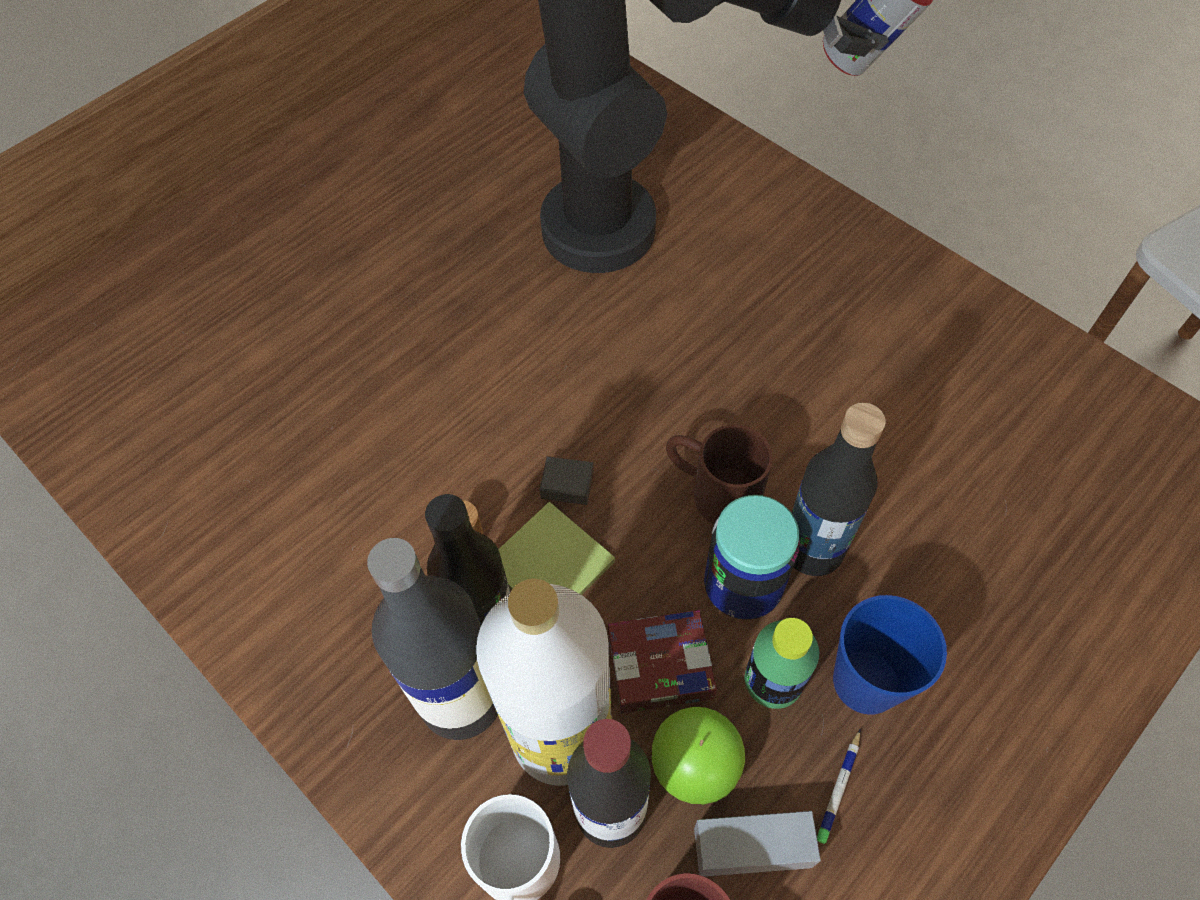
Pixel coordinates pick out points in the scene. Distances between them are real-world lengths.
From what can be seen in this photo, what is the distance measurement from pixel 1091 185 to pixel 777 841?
1796 mm

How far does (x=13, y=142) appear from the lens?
2188 mm

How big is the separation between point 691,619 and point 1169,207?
172.1 centimetres

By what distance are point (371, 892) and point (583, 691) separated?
0.953m

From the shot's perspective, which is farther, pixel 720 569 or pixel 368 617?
pixel 368 617

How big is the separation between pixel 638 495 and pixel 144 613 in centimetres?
104.9

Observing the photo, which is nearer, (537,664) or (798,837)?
(537,664)

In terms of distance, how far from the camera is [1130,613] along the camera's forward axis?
893mm

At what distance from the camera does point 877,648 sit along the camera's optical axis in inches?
34.15

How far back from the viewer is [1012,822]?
80.4 cm

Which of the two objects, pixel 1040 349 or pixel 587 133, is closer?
pixel 587 133

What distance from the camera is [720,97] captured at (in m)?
2.214

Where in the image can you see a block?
[566, 480]

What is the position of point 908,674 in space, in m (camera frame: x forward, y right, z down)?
(0.840, 0.266, 0.194)

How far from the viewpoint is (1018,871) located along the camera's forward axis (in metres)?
0.786

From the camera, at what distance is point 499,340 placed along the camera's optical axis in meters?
1.065

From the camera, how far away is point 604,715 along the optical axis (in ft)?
2.387

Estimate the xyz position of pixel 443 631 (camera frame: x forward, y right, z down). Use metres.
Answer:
(0.673, -0.108, 0.126)
